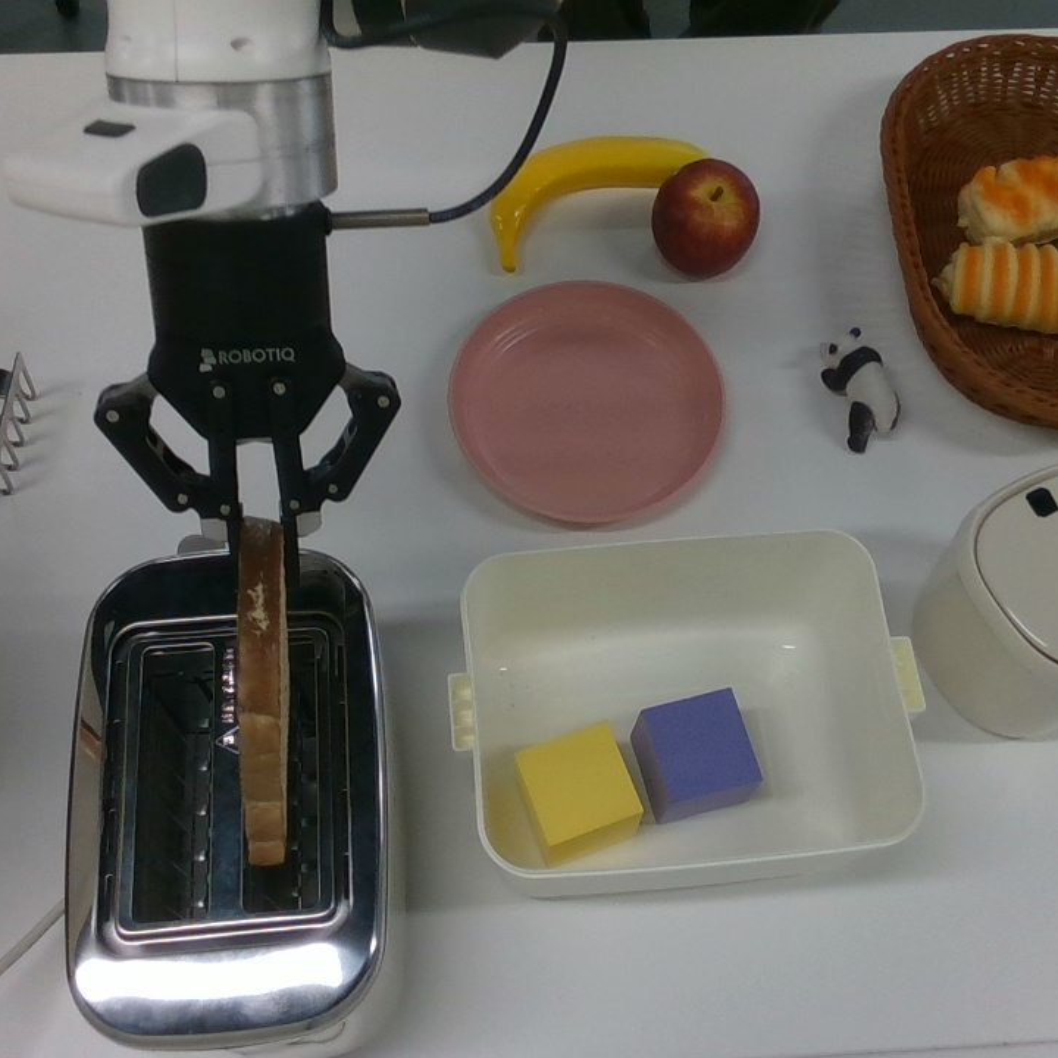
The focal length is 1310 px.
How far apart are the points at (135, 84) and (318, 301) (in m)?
0.11
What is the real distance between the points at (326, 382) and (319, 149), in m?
0.10
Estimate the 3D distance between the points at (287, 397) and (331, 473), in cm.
4.4
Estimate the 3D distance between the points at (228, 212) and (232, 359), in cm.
7.0
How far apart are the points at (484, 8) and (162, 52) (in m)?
0.14
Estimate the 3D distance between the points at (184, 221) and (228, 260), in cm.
4.9
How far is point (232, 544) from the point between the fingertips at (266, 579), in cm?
3.0
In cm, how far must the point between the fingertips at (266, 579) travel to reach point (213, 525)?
4.0
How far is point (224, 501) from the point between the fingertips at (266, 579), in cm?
5.1
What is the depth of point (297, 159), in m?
0.51
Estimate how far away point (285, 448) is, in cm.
58.0
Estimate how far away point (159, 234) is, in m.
0.53
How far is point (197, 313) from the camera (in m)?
0.53
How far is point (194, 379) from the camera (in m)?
0.56
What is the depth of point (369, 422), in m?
0.59
